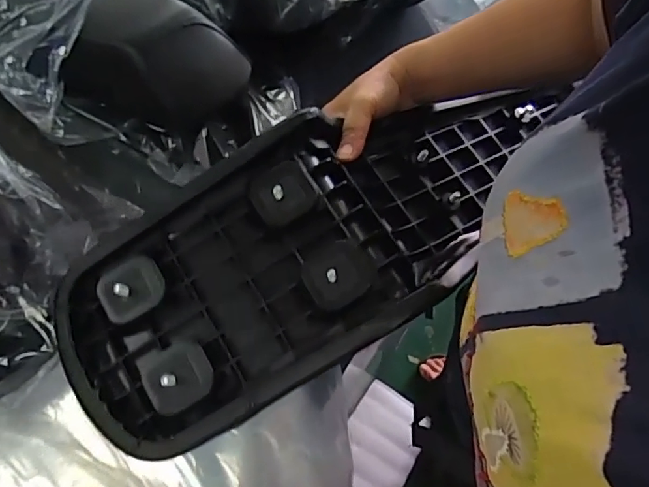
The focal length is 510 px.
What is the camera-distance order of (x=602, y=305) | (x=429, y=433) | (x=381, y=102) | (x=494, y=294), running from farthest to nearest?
(x=429, y=433), (x=381, y=102), (x=494, y=294), (x=602, y=305)

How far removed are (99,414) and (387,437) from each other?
2.853 feet

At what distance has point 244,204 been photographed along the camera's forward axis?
0.42 metres

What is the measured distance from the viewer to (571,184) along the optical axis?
0.834 ft

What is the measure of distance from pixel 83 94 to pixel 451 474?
1.02m

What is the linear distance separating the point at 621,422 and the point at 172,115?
46.7 cm

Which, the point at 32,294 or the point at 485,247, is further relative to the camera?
the point at 32,294

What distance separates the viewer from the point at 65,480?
1.565 feet

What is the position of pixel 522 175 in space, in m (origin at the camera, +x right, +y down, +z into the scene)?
(0.108, -0.037, 0.277)

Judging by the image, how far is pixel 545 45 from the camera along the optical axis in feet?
1.42

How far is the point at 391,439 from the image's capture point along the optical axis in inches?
44.52

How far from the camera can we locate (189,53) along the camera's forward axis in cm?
49.4

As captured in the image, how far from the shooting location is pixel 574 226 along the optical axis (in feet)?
0.82

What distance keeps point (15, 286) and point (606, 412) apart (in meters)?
0.49

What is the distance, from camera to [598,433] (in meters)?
0.20

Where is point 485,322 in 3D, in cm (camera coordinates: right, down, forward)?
(8.9, 4.4, 27.9)

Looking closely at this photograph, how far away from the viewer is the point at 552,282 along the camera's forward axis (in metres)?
0.25

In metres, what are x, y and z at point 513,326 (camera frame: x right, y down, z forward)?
(0.097, 0.043, 0.261)

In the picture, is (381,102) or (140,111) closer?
(381,102)

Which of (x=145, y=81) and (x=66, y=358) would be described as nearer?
(x=66, y=358)

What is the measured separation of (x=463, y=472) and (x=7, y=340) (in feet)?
3.15

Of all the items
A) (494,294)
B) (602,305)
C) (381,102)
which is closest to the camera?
(602,305)

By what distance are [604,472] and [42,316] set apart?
47.4 cm
